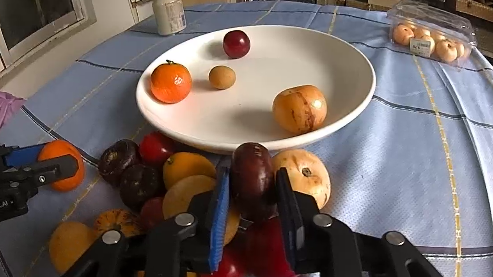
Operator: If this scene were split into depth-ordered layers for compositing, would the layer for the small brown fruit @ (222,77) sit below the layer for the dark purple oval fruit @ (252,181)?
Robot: yes
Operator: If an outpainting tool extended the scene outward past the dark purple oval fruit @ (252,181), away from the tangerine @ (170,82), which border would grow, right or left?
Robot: right
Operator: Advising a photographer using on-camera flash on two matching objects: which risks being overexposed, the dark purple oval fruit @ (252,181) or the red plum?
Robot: the dark purple oval fruit
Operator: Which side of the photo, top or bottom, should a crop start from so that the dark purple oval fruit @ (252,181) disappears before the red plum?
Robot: bottom
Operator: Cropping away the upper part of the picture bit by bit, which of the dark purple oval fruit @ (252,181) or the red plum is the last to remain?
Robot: the dark purple oval fruit
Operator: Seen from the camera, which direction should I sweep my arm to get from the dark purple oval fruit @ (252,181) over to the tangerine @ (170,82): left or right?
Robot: left
